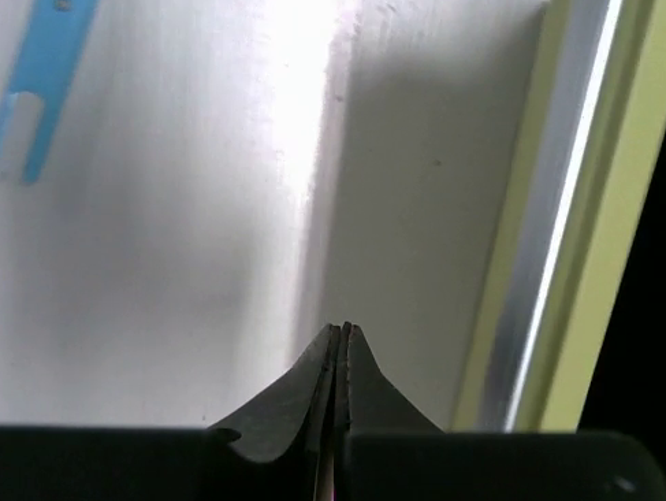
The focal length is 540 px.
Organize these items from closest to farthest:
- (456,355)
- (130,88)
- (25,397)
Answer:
(130,88) → (25,397) → (456,355)

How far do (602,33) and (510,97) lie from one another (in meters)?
0.146

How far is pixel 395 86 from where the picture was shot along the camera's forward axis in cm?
23.4

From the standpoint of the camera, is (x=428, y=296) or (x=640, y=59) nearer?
(x=640, y=59)

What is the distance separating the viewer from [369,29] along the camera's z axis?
0.742ft

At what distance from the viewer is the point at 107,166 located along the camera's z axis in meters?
0.222

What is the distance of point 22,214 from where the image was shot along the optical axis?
22.1 centimetres

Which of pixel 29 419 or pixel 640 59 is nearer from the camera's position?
pixel 640 59

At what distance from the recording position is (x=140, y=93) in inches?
8.56

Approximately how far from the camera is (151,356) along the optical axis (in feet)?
0.806

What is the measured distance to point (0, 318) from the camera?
0.230 meters

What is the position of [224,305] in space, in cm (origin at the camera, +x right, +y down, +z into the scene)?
(-4.9, 2.5, 24.6)

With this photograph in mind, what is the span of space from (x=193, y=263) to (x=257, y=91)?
7.8 cm

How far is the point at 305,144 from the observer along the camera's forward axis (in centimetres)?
23.4

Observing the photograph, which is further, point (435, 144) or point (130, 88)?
point (435, 144)

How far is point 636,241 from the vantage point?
0.183 metres

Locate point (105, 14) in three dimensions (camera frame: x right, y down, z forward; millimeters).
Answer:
(-85, -88, 208)

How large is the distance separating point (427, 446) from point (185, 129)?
0.211 meters

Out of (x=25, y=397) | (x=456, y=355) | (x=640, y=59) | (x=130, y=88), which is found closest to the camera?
(x=640, y=59)

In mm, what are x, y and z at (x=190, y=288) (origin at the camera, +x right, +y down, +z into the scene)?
(-63, 17, 241)

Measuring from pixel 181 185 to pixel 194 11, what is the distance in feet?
0.222

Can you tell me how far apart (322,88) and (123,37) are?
0.256ft

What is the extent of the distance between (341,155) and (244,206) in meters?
0.048
